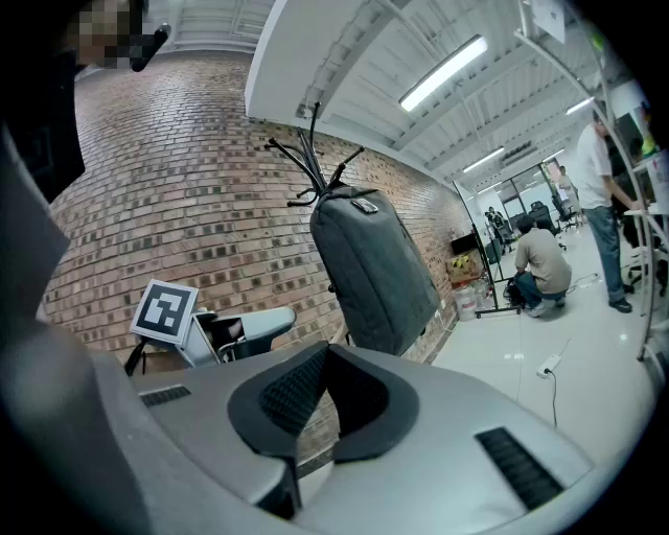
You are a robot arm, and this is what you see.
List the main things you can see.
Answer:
Brick wall, hanging bag, coat rack, black-and-white marker, people, ceiling lights, power strip, gripper
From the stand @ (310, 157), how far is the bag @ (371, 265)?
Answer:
Around 499 mm
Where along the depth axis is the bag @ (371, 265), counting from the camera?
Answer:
Around 303 mm
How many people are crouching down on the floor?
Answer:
One person is crouching on the floor.
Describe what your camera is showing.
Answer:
Your gripper is in front of a dark grey bag hanging from a rack by a brick wall, with people working in a bright white-floored room to the right.
